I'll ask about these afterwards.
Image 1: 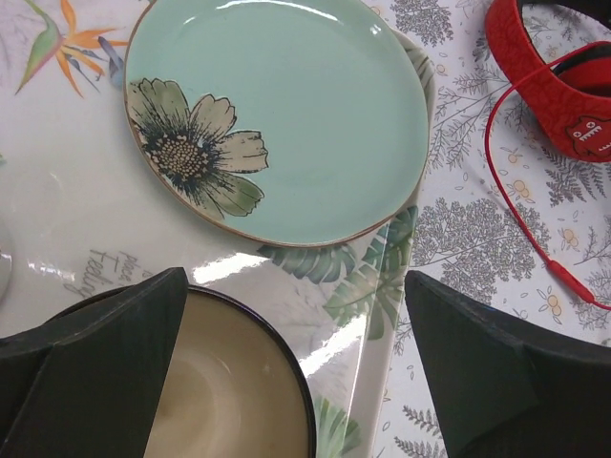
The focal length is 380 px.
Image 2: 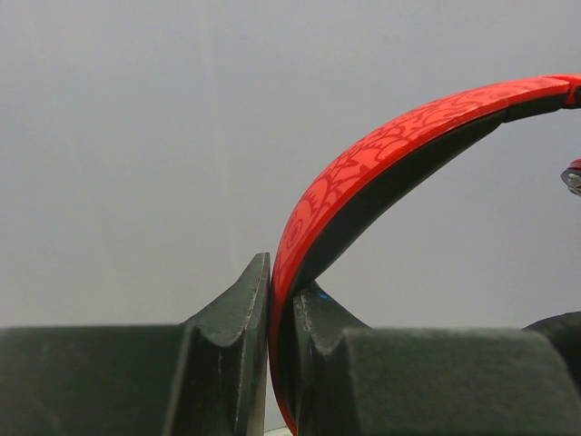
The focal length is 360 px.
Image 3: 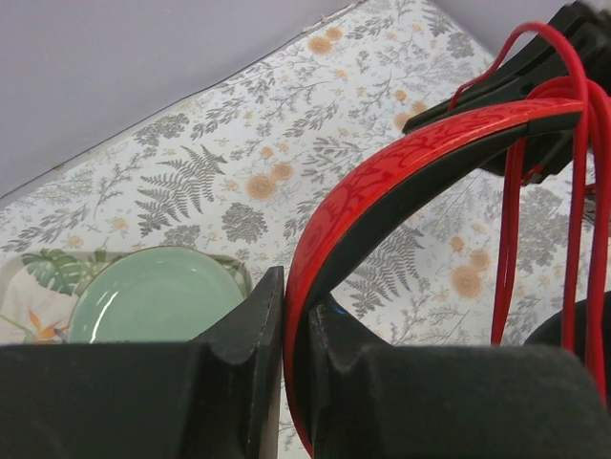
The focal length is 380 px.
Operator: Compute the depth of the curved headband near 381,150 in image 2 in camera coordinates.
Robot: around 9.8 cm
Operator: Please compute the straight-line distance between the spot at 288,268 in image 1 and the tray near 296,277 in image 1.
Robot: around 0.7 cm
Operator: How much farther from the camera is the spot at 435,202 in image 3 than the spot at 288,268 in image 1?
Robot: 32.0 cm
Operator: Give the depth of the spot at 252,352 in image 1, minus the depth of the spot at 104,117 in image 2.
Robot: -29.4 cm
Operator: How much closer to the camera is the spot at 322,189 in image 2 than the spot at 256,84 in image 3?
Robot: 49.0 cm
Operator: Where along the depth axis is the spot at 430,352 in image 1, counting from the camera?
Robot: around 12.3 cm
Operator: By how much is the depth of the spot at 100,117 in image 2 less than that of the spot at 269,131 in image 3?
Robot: 9.8 cm
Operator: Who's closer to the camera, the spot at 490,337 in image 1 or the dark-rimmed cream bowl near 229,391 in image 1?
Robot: the spot at 490,337 in image 1
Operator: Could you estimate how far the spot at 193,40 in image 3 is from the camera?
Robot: around 51.9 cm
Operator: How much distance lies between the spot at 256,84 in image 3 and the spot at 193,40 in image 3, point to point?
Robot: around 11.6 cm
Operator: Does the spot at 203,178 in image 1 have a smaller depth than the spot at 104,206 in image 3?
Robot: yep
